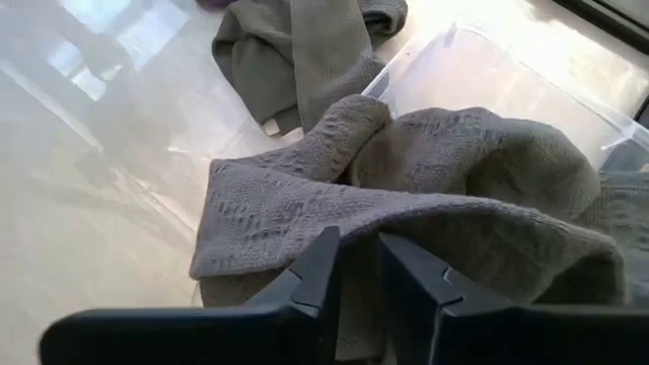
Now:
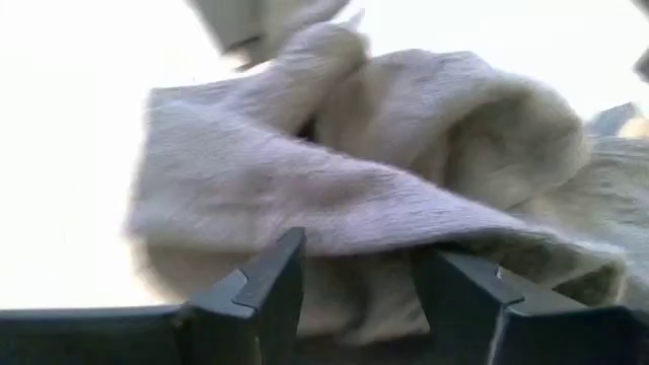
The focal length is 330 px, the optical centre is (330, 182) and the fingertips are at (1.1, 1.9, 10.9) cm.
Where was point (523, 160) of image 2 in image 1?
[537, 197]
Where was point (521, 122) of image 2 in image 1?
[530, 164]
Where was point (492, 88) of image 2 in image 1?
[501, 136]
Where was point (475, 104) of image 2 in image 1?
[488, 151]
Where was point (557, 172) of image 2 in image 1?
[569, 206]
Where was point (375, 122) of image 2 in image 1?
[402, 172]
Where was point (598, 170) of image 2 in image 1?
[613, 203]
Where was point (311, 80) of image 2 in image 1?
[344, 139]
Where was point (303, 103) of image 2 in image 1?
[338, 160]
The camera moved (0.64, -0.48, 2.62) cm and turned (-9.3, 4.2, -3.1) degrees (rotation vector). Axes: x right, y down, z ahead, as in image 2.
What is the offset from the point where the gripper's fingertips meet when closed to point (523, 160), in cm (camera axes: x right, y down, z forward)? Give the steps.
In image 1: (537, 197)
Lens distortion: small
With the camera's turn undone = (537, 197) rotated by (9.3, -4.2, 3.1) degrees = (506, 154)
Parallax in x = 506 - 523 = -17 px
Pixels from centre = 506 - 330 = 176 px
Depth = (focal length * move right - pixels from centre * move ahead) / parallax = (330 * 0.64 - 176 * 2.62) / (-17) = (211.2 - 461.12) / (-17) = -249.92 / (-17) = 14.7 cm
Right of the camera = (x - centre x) * depth / focal length = (523 - 330) * 14.7 / 330 = 8.6 cm
Down from the camera = (y - centre y) * depth / focal length = (160 - 182) * 14.7 / 330 = -1.0 cm
Offset = (right, down, depth) - fingertips = (8.6, -1.0, 14.7) - (1.1, 1.9, 10.9) = (7.5, -2.9, 3.8) cm
Between the fingers? no
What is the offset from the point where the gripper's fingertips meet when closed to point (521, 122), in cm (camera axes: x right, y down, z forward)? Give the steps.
In image 1: (530, 164)
Lens distortion: small
With the camera's turn undone = (530, 164) rotated by (9.3, -4.2, 3.1) degrees = (504, 121)
Parallax in x = 504 - 521 = -17 px
Pixels from centre = 504 - 330 = 174 px
Depth = (focal length * move right - pixels from centre * move ahead) / parallax = (330 * 0.64 - 174 * 2.62) / (-17) = (211.2 - 455.88) / (-17) = -244.68 / (-17) = 14.4 cm
Right of the camera = (x - centre x) * depth / focal length = (521 - 330) * 14.4 / 330 = 8.3 cm
Down from the camera = (y - centre y) * depth / focal length = (122 - 182) * 14.4 / 330 = -2.6 cm
Offset = (right, down, depth) - fingertips = (8.3, -2.6, 14.4) - (1.1, 1.9, 10.9) = (7.2, -4.5, 3.5) cm
Between the fingers? no
